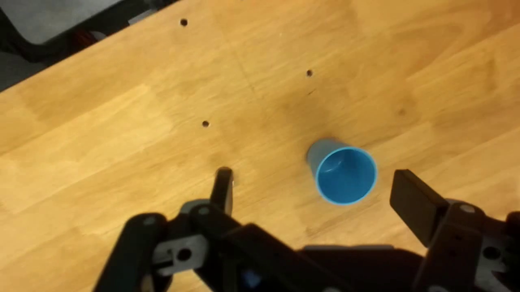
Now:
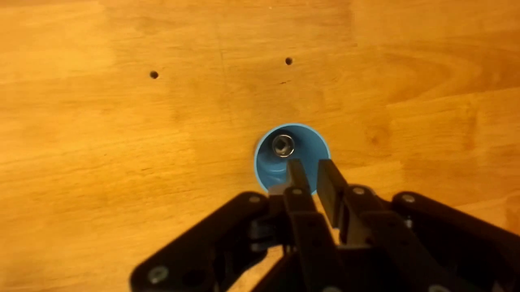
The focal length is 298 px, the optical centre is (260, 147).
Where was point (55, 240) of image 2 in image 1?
hidden
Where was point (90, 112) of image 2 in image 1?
[170, 168]
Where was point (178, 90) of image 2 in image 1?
[228, 129]
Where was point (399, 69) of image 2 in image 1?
[410, 44]
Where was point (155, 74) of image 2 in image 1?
[206, 123]
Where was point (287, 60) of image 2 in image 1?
[308, 72]
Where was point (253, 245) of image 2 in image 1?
on the gripper
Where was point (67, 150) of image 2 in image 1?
[164, 199]
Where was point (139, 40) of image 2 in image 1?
[185, 102]
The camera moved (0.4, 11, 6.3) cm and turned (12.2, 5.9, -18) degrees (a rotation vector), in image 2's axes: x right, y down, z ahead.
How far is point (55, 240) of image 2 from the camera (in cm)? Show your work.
Match in image 1: hidden, so can't triangulate
Estimated depth ≈ 35.3 cm
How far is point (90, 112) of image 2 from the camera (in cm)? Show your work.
Match in image 1: (170, 168)
Lens distortion: small
Without the rotation = (170, 168) rotated by (-12.2, -5.9, 18) degrees = (120, 198)
Shift in y = 198 - 112 = 86 px
Pixels from centre = 198 - 147 = 51 px
Depth = (focal length * move down - pixels from centre * move ahead) / shift = (298 * 11 - 51 * 6.3) / 86 = (3278 - 321.3) / 86 = 2956.7 / 86 = 34.4 cm
